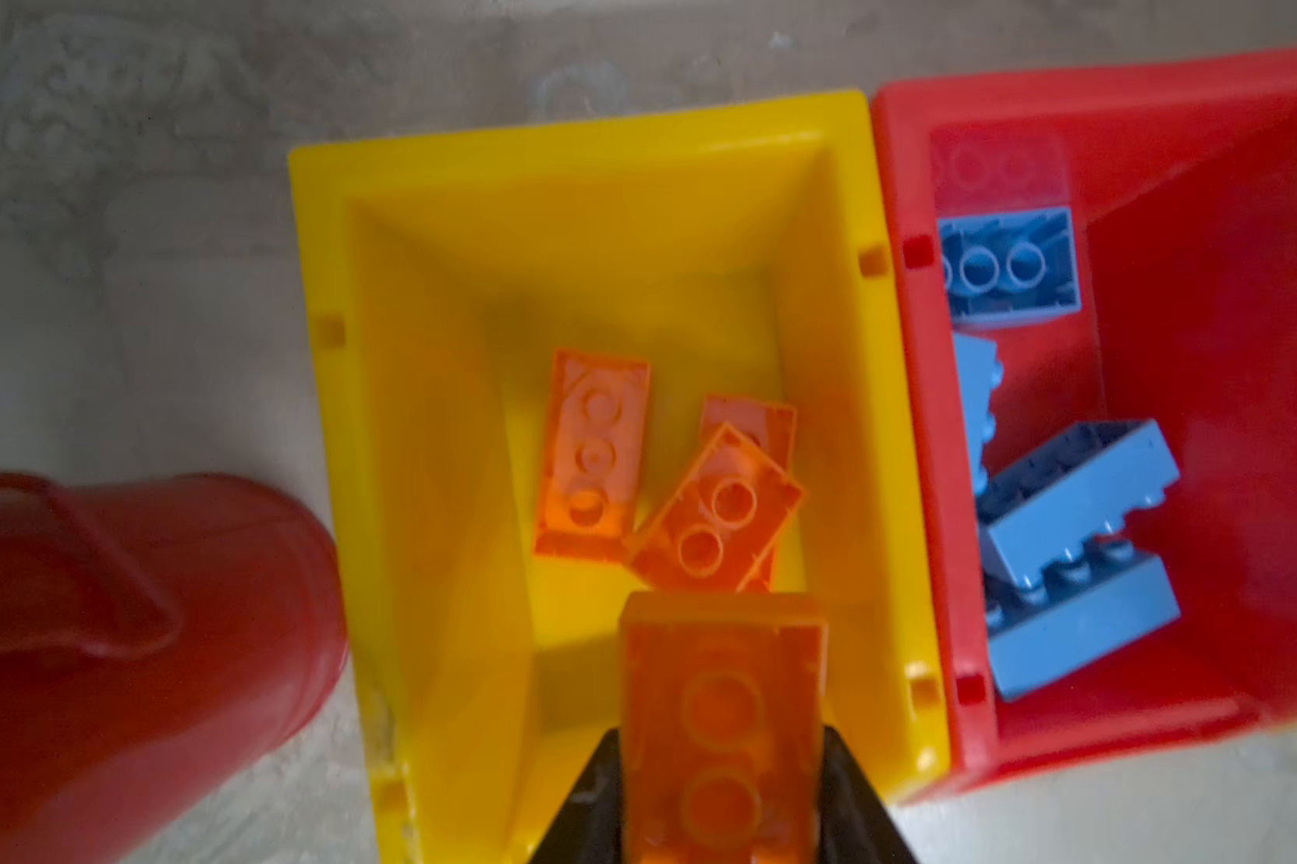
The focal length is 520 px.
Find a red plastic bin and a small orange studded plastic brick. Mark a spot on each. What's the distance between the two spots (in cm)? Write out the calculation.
Red plastic bin: pixel (1213, 168), depth ≈ 14.8 cm
Small orange studded plastic brick: pixel (693, 769), depth ≈ 7.6 cm
Gap in the image plane ≈ 18.5 cm
Depth gap = 14.8 - 7.6 = 7.2 cm
Straight-line distance = √(gap in the image plane² + depth gap²) = √(18.5² + 7.2²) = 19.9 cm
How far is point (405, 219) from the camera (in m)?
0.117
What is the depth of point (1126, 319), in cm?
18.3
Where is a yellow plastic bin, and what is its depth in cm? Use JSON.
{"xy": [682, 239], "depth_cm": 15.1}
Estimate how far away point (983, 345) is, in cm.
15.9
